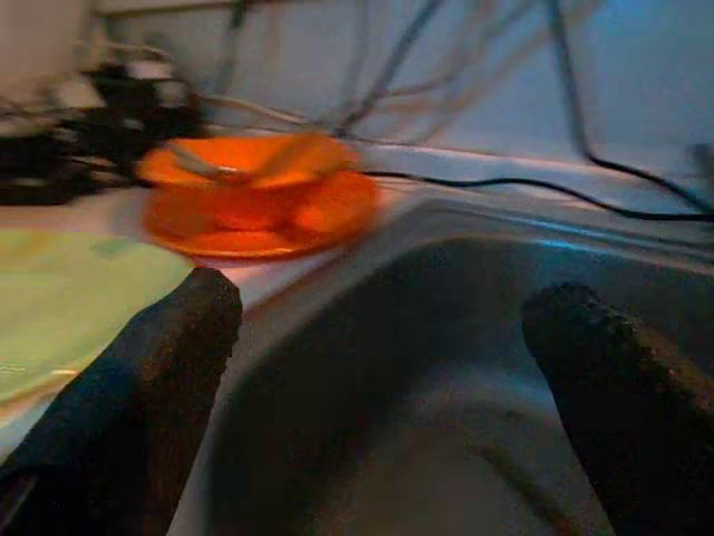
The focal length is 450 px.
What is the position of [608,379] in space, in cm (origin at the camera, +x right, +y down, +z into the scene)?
(4.2, 1.9, 7.3)

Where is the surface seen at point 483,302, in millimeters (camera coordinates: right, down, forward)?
(113, 35, 389)

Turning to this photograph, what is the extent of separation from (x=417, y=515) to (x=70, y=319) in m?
0.272

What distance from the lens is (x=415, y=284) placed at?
36.4cm

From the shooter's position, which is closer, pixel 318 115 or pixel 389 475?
pixel 389 475

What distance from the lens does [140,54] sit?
690 mm

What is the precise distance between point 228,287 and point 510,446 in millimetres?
356

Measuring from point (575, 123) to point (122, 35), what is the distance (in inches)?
28.10

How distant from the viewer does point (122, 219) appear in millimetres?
439

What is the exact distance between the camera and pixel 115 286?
0.301m

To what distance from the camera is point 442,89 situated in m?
0.459

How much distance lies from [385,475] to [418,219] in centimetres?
21.9

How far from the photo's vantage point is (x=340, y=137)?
0.546m

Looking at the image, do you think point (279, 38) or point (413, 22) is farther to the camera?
point (279, 38)

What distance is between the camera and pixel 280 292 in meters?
0.302

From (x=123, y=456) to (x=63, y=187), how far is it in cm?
51.6

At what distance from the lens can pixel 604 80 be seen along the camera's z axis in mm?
375

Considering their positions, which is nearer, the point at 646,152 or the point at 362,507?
the point at 362,507

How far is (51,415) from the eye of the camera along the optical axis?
0.057 metres

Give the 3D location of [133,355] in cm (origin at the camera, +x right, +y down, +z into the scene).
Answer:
(-3.3, 1.4, 6.6)

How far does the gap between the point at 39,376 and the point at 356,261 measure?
207 millimetres

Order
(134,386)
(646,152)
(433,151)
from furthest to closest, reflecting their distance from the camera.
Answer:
(433,151), (646,152), (134,386)

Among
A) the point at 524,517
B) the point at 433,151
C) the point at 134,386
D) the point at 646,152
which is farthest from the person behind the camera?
the point at 433,151
